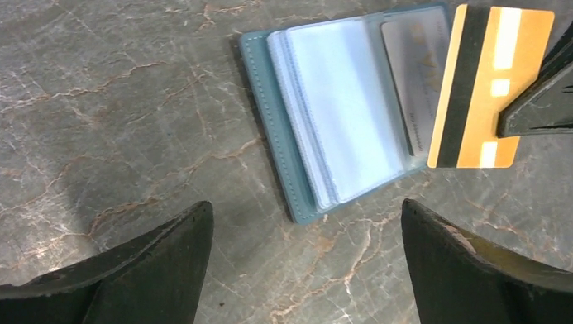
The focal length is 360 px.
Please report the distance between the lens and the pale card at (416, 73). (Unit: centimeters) 22.2 centimeters.
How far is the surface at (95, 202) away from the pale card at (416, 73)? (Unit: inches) 7.5 inches.
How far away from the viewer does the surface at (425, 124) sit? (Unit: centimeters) 22.4 centimeters.
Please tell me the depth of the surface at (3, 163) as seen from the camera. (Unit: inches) 5.8 inches.
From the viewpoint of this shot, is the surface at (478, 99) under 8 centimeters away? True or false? False.
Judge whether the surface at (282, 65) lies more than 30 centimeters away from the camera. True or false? False.
